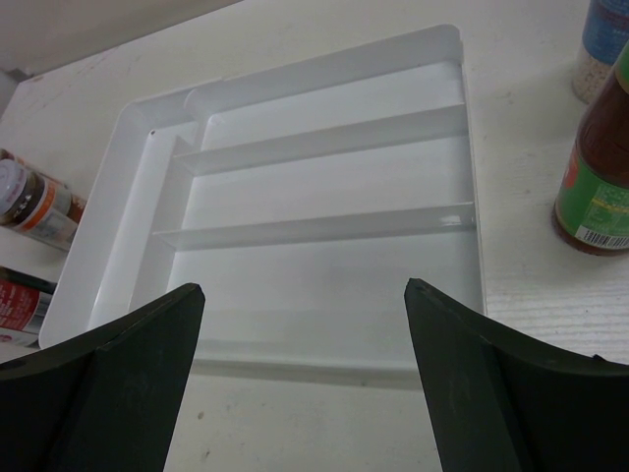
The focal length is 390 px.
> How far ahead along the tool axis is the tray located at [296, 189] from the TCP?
Something like 16.8 cm.
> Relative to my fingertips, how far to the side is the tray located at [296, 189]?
1.1 cm to the left, approximately.
